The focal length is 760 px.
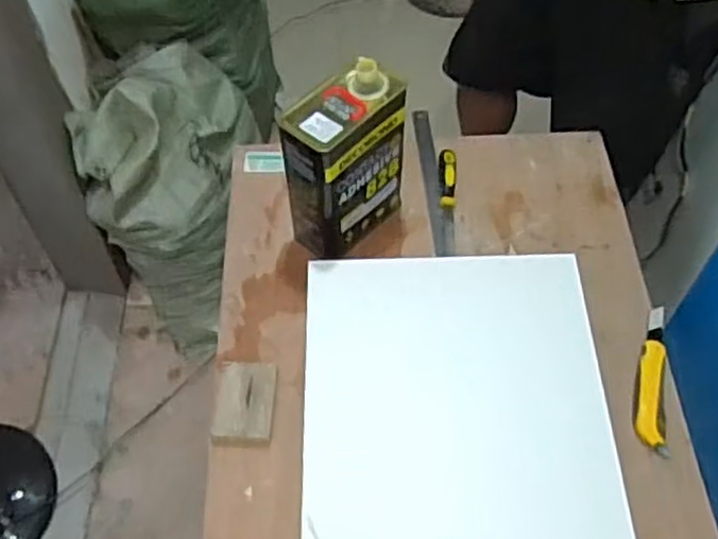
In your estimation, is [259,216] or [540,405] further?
[259,216]

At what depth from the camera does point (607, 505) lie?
0.842 metres

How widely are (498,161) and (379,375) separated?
0.461m

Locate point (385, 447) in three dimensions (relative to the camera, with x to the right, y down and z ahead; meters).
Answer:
(0.031, 0.214, 0.910)

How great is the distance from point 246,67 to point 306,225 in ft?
2.133

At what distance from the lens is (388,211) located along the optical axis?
1150mm

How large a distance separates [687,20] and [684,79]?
0.095 meters

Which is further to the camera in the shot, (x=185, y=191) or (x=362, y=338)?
(x=185, y=191)

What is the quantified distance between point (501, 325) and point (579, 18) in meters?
0.526

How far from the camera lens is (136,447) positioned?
149.2 cm

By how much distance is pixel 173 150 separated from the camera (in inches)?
54.59

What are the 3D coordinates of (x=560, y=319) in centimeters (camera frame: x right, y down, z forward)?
(26.3, 6.6, 98.7)

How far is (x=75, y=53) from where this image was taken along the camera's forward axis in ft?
4.651

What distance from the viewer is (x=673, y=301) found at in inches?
57.14

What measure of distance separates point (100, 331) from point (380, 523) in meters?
0.971

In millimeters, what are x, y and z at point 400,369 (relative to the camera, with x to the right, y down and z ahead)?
(54, 128, 966)

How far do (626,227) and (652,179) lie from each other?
37.2 centimetres

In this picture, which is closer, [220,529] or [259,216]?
[220,529]

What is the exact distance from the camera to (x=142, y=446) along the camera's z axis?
58.68 inches

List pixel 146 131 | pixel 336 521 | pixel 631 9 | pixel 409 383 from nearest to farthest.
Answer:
1. pixel 336 521
2. pixel 409 383
3. pixel 631 9
4. pixel 146 131

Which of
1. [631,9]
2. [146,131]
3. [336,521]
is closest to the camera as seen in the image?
[336,521]

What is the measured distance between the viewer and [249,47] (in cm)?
158.0

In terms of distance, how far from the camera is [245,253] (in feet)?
3.714
